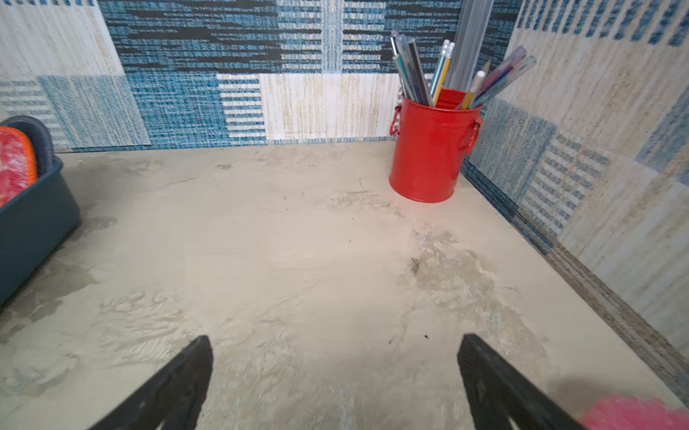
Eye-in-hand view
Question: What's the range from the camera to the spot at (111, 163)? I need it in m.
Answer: 0.390 m

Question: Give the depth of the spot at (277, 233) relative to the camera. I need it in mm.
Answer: 294 mm

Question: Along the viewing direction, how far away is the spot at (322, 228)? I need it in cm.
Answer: 30.4 cm

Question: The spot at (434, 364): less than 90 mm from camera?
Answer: no

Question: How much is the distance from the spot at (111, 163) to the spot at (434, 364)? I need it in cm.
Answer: 51.3 cm

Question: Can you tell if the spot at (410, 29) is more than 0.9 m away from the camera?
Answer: no

